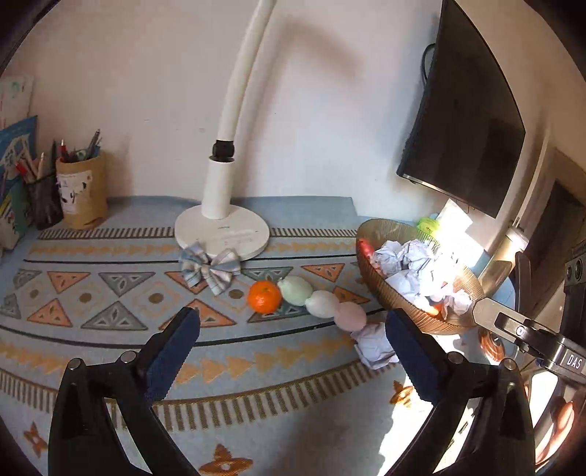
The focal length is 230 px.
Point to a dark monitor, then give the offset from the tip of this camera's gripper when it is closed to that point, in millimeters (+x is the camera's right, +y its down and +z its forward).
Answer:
(465,120), offset (452, -354, 250)

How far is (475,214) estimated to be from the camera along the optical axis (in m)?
0.844

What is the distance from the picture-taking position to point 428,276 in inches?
10.03

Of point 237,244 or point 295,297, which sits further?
point 237,244

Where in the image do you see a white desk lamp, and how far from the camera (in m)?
[221, 234], 0.329 m

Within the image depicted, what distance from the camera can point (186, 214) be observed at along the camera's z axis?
34.9 centimetres

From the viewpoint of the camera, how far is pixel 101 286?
201 millimetres

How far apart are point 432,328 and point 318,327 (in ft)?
0.468

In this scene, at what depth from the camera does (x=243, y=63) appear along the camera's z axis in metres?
0.231

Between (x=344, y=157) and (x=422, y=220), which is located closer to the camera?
(x=344, y=157)

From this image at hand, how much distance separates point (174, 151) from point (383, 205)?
1.775ft

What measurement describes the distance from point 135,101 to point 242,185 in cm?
26.9

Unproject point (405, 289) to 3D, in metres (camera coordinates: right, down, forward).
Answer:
(0.137, 0.053, 0.239)

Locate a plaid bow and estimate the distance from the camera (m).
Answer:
(209, 269), 0.263 m

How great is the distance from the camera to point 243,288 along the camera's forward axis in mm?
276

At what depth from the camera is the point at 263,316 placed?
24.9cm

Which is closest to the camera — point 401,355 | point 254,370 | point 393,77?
point 401,355

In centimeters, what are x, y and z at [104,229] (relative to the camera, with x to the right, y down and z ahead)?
(-30.8, -2.5, 27.8)

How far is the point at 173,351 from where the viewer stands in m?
0.075

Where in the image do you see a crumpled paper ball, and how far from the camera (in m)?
(373,346), 0.218 m

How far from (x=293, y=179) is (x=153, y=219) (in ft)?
0.949
